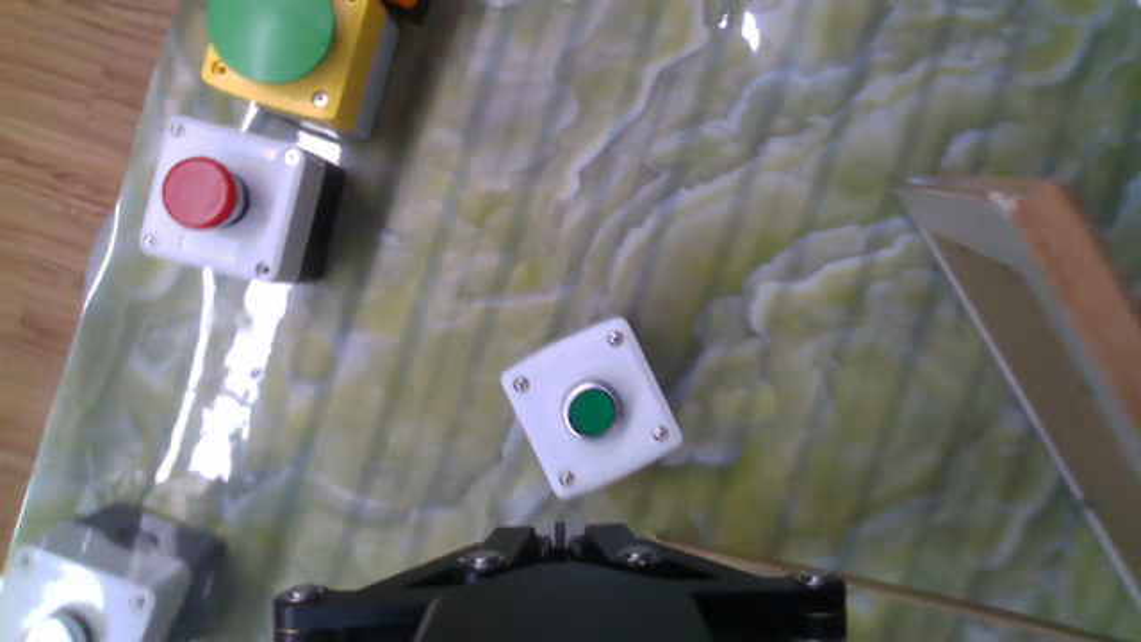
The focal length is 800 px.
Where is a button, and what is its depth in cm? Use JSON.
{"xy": [204, 193], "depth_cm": 37.9}
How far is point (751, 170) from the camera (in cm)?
46.3
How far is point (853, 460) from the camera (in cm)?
46.7
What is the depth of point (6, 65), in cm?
130.7
